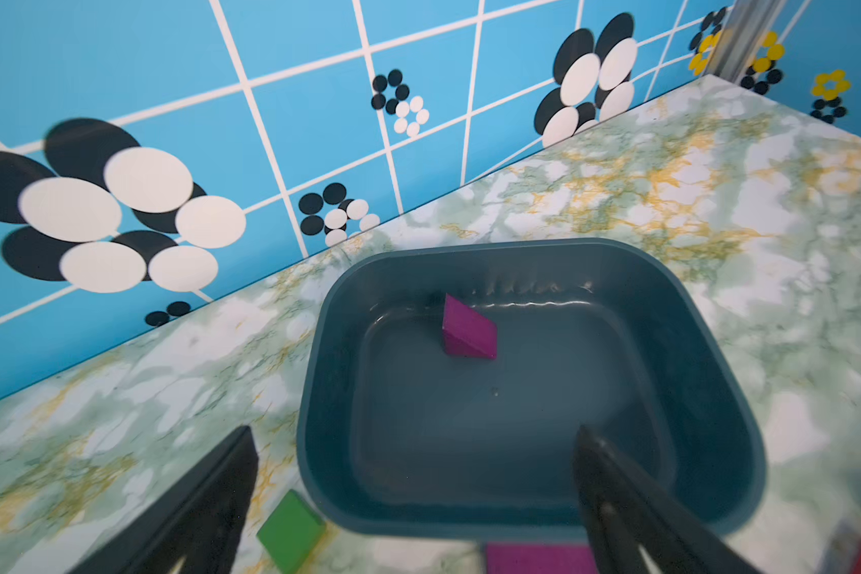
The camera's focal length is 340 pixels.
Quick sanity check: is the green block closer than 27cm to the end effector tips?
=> Yes.
